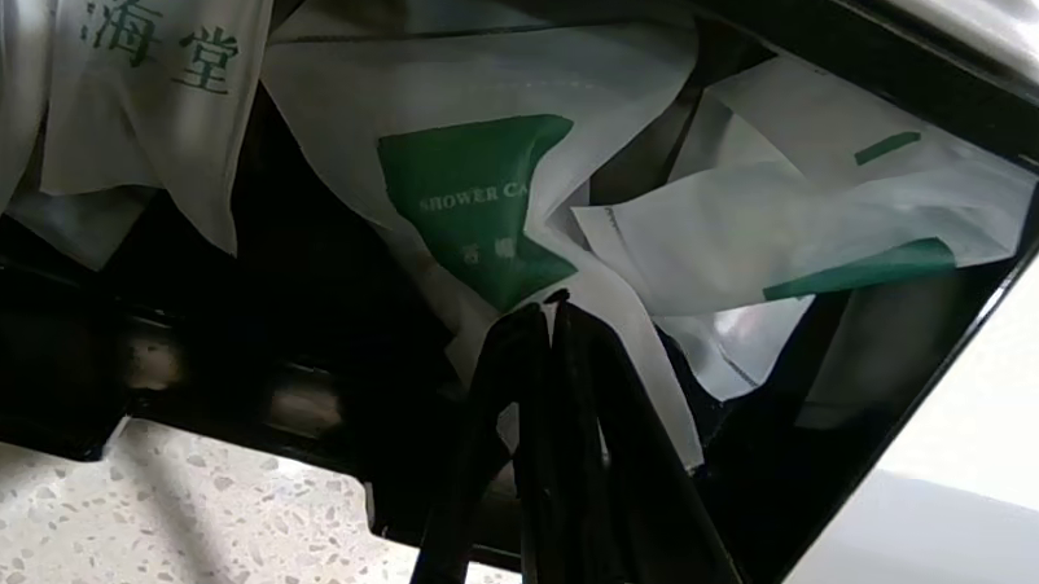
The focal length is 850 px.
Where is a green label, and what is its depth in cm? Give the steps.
Pixel: (459, 168)
Endpoints: (473, 124), (499, 310)
Size in the image = sqrt((499 - 473)^2 + (310 - 124)^2) = 188 px
True size: about 2.6 cm
Depth = focal length * true size / size in the image = 850 * 2.6 / 188 = 11.8 cm
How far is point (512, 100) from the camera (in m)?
0.114
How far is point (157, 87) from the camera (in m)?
0.114
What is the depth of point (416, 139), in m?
0.117
